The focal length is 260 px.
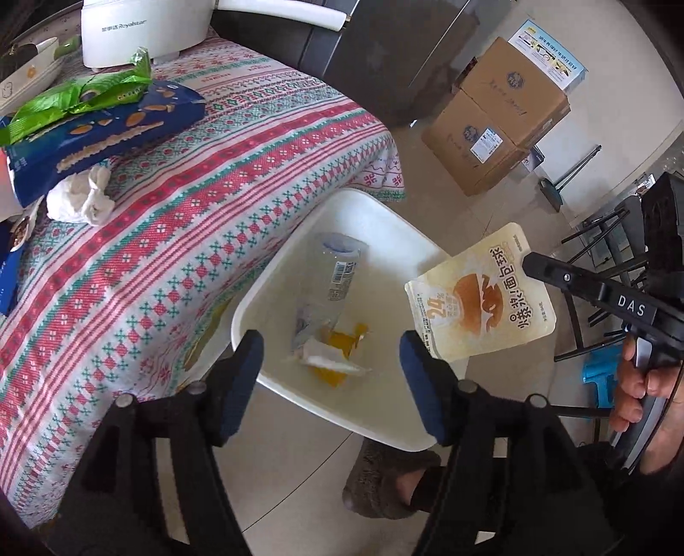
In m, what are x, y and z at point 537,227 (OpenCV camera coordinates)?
(1.247, -0.249, 1.210)

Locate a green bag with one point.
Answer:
[77, 99]

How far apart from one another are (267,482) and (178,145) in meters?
0.49

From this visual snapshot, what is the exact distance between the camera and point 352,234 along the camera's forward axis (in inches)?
12.97

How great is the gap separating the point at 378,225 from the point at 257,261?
0.551ft

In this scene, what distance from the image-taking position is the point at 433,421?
71mm

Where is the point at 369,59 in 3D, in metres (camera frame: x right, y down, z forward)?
(0.081, -0.443, 0.421)

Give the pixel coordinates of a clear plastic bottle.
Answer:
[338,265]

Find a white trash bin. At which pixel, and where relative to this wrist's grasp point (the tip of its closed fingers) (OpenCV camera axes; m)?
[376, 205], offset (0.053, -0.107, 0.160)

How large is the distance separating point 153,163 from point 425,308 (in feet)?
0.88

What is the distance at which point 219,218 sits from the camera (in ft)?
0.51

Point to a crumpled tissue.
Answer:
(81,201)

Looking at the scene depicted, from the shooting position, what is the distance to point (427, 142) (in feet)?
3.16

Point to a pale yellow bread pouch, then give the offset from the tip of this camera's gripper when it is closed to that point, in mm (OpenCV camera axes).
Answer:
[479, 295], offset (123, -13, 61)

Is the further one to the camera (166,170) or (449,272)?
(449,272)

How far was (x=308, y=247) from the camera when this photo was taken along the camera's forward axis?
0.28 m

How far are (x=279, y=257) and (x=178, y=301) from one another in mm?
102

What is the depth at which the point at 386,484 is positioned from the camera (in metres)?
0.29

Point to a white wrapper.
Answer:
[329,359]

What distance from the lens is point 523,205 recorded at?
1.23m

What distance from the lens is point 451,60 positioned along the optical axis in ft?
2.10

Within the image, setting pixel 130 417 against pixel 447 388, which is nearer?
pixel 130 417

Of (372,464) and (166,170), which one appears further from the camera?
(372,464)
